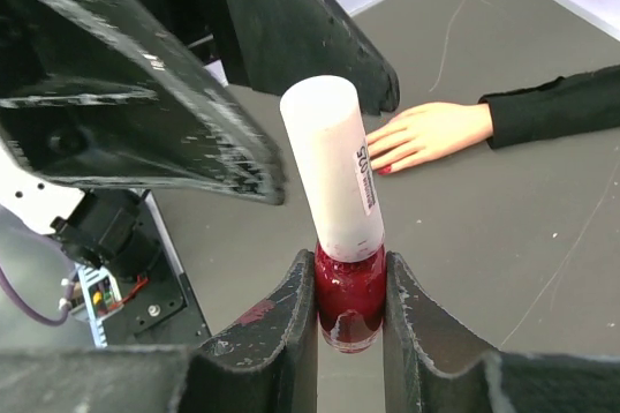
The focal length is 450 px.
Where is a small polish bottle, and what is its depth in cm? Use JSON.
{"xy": [319, 109], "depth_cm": 8.1}
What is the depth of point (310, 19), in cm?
13.2
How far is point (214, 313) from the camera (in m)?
0.550
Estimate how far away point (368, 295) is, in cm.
11.7
